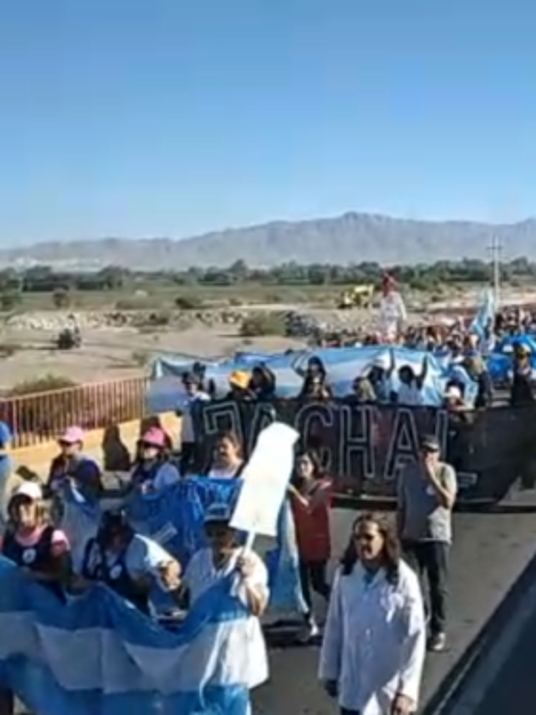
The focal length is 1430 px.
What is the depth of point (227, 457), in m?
10.422
